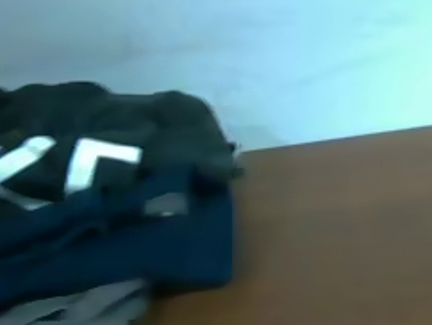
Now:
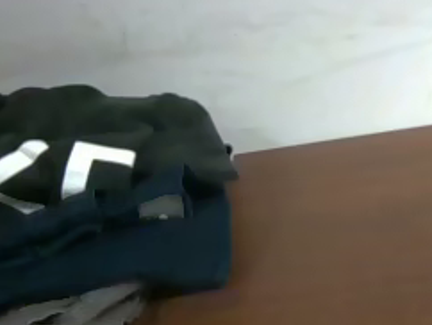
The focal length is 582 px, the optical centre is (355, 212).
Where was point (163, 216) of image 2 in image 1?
[167, 214]
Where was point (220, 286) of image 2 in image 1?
[223, 284]
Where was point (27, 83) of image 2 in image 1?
[33, 79]
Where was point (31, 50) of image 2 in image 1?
[36, 47]
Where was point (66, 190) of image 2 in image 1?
[71, 186]
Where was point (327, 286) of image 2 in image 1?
[331, 285]
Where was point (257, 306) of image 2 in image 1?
[261, 304]
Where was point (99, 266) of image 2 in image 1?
[103, 263]
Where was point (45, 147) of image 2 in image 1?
[50, 143]
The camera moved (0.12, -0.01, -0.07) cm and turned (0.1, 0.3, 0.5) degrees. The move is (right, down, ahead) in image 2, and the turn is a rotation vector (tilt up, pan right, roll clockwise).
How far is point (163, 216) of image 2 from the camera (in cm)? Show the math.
Match in image 1: (167, 214)
Lens distortion: small
With the camera's turn undone = (167, 214) rotated by (-0.1, -0.3, -0.5) degrees = (164, 217)
Shift in x = 164 - 163 = 1 px, too small to triangulate
Estimated depth ~ 38.6 cm
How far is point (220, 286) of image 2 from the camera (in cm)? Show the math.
Match in image 1: (223, 284)
Lens distortion: small
With the camera's turn undone = (223, 284) rotated by (-0.1, -0.3, -0.5) degrees = (220, 286)
Shift in x = 220 - 220 = 0 px, too small to triangulate
Estimated depth ~ 40.7 cm
